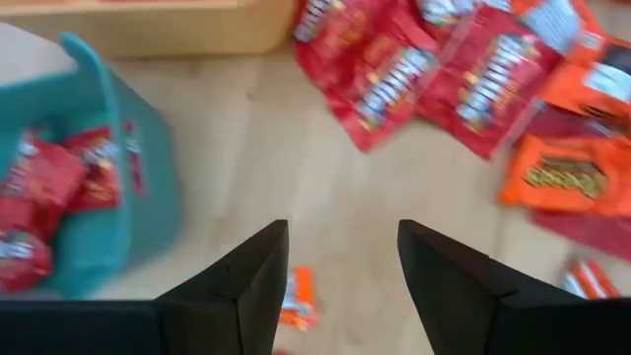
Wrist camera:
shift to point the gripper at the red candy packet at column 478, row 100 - 9.3 centimeters to the right, 3.5 centimeters up
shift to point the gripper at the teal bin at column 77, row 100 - 18.3 centimeters to the left, 3.3 centimeters up
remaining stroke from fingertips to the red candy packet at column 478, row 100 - 11.5 centimeters
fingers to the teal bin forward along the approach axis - 13.6 centimeters
